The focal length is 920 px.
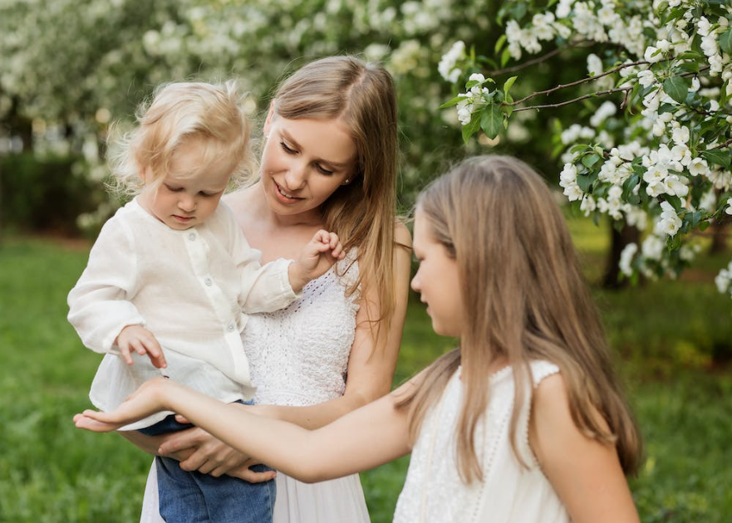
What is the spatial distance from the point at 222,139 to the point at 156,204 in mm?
223

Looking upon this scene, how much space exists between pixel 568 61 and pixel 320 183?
535cm

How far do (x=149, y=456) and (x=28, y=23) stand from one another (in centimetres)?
1046

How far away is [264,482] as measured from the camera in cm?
225

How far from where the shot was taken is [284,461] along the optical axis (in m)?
1.86

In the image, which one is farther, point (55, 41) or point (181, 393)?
point (55, 41)

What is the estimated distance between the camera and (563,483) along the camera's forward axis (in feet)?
5.43

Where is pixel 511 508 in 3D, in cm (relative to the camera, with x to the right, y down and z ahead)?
(27, 45, 168)

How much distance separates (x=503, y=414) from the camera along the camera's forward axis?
1.66 meters

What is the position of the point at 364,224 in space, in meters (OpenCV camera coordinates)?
(0.00, -0.10, 2.48)

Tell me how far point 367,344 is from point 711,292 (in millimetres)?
10320

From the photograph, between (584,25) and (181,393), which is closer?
(181,393)

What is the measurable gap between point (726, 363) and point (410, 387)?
7.59m

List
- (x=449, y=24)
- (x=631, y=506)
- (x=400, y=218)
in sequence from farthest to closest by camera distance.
(x=449, y=24) → (x=400, y=218) → (x=631, y=506)

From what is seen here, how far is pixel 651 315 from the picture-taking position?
32.7 ft

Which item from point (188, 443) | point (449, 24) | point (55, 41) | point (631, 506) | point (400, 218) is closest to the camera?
point (631, 506)

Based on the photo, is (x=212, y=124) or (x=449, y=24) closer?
(x=212, y=124)

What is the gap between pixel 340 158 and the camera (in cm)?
236

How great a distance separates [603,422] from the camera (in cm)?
166

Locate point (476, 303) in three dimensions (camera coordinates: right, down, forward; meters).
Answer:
(0.20, 0.08, 1.70)

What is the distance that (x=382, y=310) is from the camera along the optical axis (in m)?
2.40

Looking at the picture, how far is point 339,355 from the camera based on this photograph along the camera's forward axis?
2.43m

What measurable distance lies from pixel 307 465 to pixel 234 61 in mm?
7624
